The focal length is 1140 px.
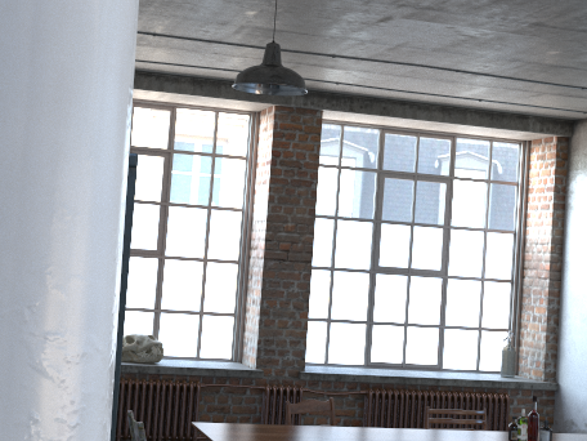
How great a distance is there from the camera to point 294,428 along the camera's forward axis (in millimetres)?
7812

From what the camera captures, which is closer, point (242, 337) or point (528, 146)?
point (242, 337)

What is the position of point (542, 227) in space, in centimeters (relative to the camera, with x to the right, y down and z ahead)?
(297, 8, 1359)

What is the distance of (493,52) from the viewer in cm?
958

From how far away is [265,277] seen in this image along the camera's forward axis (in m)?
12.4

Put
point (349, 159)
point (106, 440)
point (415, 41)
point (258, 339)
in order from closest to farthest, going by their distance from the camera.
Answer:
point (106, 440), point (415, 41), point (258, 339), point (349, 159)

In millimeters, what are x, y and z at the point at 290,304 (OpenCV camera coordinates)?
(-34, 916, 12497)

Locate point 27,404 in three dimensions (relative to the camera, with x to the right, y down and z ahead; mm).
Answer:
(-169, 117, 735)

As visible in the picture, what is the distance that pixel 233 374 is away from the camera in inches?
481

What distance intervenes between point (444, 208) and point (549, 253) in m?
1.35

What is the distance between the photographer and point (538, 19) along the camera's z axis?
27.1 feet

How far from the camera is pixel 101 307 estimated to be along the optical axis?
0.78 m

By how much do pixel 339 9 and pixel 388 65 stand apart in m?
2.25

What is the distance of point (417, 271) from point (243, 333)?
7.42 feet

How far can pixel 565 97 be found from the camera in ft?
38.4

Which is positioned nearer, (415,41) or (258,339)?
(415,41)

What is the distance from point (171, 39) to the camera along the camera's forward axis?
10059 millimetres

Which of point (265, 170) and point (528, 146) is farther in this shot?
point (528, 146)

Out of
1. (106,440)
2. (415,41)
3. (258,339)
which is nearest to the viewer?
(106,440)

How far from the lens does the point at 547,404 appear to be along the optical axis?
13.3 meters

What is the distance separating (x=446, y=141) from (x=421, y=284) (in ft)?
5.78

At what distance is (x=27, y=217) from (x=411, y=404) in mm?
12175

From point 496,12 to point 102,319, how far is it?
766cm
